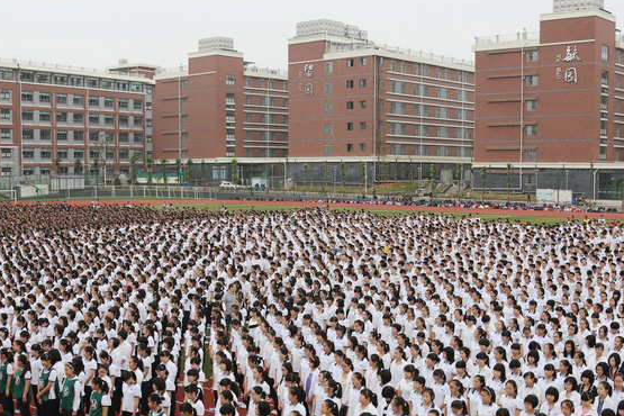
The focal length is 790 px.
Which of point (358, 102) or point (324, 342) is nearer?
point (324, 342)

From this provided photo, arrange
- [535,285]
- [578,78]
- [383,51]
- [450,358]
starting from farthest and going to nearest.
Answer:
[383,51]
[578,78]
[535,285]
[450,358]

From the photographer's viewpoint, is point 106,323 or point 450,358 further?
point 106,323

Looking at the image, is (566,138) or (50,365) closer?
(50,365)

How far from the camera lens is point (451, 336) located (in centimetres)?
1439

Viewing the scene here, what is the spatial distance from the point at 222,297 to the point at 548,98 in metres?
52.9

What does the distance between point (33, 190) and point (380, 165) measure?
3194cm

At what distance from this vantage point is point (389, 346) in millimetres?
13643

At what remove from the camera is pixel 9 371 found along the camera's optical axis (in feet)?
42.9

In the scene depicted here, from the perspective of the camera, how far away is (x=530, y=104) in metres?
67.7

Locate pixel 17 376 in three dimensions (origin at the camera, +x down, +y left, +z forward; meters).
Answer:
(2.72, 4.76, 12.67)

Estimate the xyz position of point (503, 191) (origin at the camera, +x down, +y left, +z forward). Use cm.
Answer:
(-136, -1638, 6817)

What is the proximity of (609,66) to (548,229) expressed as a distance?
40014 mm

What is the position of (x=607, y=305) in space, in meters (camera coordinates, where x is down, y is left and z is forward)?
(2.17, -6.59, 17.55)

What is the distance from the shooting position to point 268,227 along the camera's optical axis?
100ft

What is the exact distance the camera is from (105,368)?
11.9 meters

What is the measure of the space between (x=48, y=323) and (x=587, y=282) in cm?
1219

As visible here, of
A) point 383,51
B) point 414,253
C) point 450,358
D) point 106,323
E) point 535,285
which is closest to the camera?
point 450,358

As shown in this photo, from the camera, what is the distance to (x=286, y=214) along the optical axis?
38.6 m

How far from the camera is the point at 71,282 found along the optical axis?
19954 millimetres

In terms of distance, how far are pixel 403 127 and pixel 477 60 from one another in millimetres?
11876

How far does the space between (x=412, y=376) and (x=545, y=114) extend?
59.4 metres

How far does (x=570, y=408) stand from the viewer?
8.85 metres
